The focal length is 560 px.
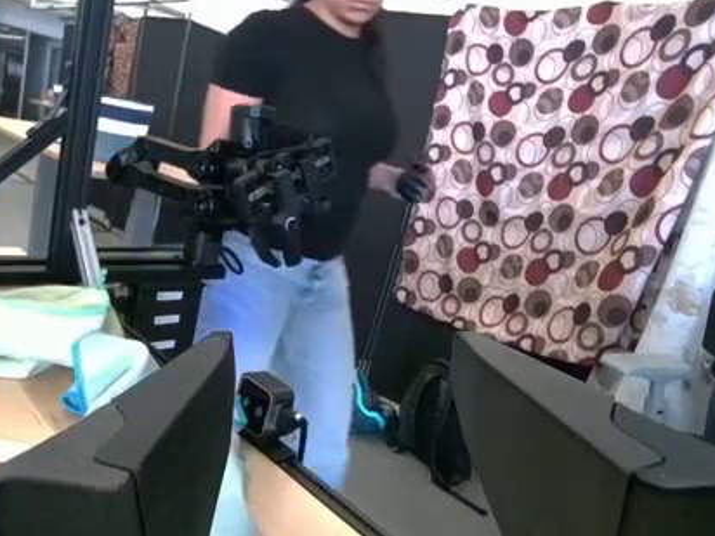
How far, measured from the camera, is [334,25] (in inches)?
38.74

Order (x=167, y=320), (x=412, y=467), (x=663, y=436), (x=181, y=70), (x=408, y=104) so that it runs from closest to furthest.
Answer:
(x=663, y=436) → (x=167, y=320) → (x=412, y=467) → (x=408, y=104) → (x=181, y=70)

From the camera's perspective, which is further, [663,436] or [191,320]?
[191,320]

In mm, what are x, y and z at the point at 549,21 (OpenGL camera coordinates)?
(734, 953, -2237)

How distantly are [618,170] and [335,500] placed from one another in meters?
1.933

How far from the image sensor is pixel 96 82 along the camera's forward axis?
0.701 m

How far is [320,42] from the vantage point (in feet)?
3.148

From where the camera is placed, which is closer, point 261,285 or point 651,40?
point 261,285

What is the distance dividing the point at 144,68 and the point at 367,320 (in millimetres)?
2341

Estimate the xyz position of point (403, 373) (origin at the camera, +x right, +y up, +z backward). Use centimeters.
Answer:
(20.4, -49.1, -266.0)

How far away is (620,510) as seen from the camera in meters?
0.063

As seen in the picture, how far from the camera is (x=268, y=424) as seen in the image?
0.475 m

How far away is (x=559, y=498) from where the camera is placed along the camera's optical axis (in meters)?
0.074

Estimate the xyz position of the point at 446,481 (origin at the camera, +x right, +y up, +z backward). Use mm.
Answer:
(342, -835, -2260)

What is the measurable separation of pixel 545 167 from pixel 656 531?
232.2 cm

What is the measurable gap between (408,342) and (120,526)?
2.627 meters

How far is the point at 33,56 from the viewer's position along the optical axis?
3602mm

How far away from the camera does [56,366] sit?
1.694ft

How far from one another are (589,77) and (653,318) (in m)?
0.886

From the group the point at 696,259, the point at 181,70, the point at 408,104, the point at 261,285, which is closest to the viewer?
the point at 261,285

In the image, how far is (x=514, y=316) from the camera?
90.73 inches

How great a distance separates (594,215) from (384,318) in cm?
105.3

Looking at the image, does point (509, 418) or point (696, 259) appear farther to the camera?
point (696, 259)
